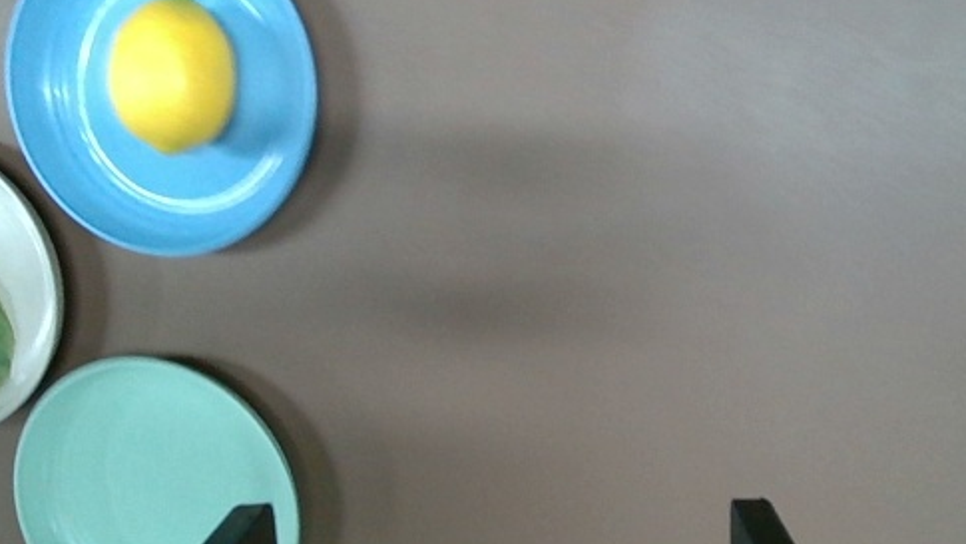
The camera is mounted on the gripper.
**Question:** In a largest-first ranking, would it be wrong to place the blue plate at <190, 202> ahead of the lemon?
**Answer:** no

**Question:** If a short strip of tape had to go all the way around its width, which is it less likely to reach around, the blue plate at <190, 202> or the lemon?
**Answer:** the blue plate

